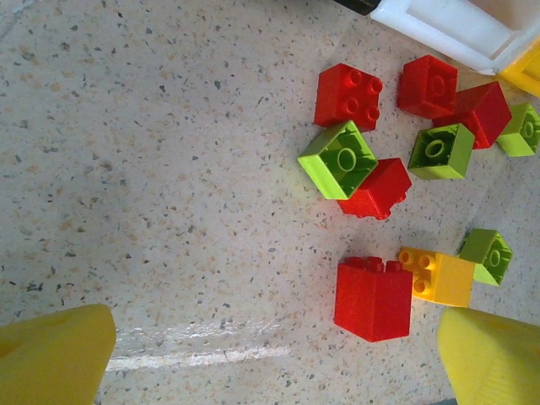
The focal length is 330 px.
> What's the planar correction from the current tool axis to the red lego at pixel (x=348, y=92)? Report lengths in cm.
right by 4.0 centimeters; up by 4.4 centimeters
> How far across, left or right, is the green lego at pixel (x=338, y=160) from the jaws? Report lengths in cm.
right by 3.4 centimeters
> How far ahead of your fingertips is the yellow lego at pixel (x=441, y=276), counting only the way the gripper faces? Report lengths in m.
0.098 meters
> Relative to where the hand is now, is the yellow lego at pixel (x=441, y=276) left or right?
right
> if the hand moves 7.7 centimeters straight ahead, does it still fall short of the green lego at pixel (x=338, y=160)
yes
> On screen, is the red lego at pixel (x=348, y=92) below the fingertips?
no
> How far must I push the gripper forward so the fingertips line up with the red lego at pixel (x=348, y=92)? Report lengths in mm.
123 millimeters
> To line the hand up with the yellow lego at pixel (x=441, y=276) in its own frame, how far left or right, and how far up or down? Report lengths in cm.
right by 10.6 centimeters; down by 6.3 centimeters
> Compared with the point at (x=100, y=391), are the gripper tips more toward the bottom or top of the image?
top
